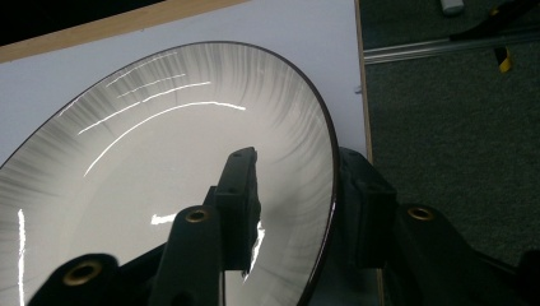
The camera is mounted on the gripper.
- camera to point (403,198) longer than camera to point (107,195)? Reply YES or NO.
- YES
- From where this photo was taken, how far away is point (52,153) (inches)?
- 6.5in
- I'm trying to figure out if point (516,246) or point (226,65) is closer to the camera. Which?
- Point (226,65)
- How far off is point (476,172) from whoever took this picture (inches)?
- 31.1in
